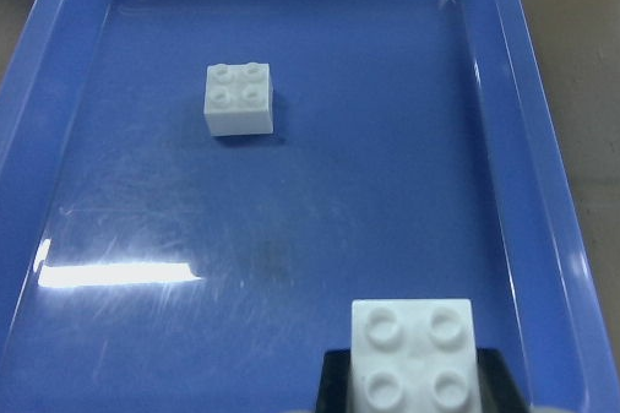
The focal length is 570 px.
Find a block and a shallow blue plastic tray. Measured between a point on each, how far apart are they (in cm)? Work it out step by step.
Block: pixel (414, 381), depth ≈ 13.7 cm
Shallow blue plastic tray: pixel (173, 272), depth ≈ 25.5 cm
Difference in the image plane ≈ 10.0 cm
Depth difference = 25.5 - 13.7 = 11.8 cm
Total distance = √(difference in the image plane² + depth difference²) = √(10.0² + 11.8²) = 15.5 cm
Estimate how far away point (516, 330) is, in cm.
24.7
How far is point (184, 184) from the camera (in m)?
0.280
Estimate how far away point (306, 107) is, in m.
0.311
